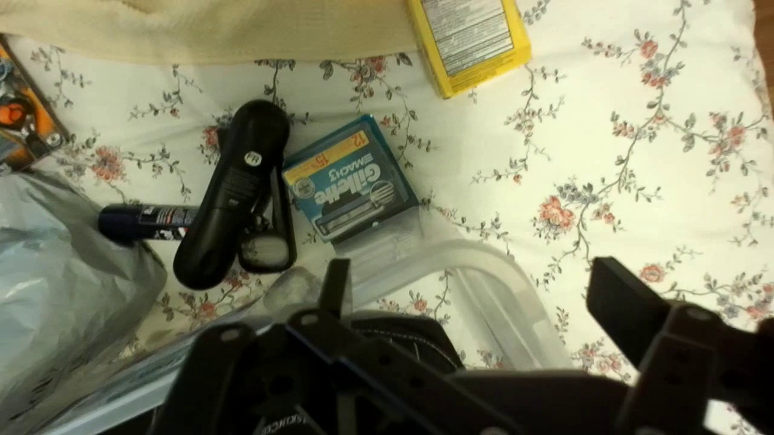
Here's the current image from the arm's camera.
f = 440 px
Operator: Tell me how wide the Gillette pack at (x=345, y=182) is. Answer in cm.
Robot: 10.5 cm, roughly.
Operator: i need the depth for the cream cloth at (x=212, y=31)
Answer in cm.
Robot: It's roughly 38.8 cm from the lens.
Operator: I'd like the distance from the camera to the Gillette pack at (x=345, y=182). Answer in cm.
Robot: Around 41.3 cm.
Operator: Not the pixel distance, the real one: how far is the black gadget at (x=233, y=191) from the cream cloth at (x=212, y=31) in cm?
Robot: Estimated: 14.1 cm.
